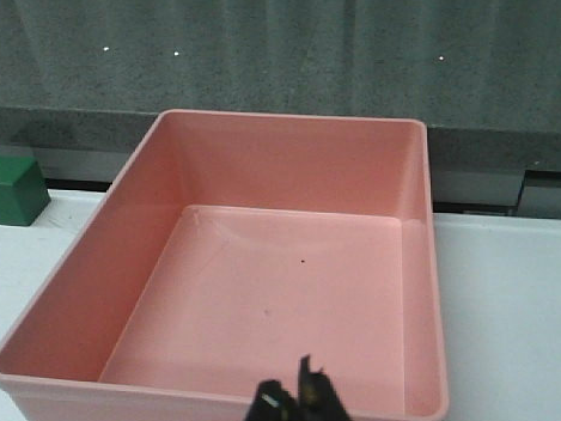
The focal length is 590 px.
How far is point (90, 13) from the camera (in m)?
0.772
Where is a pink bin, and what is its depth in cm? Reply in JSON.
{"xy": [252, 243], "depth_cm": 55.1}
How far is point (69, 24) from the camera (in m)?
0.743
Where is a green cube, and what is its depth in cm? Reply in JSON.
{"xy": [7, 187], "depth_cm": 55.6}
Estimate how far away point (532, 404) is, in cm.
41.1
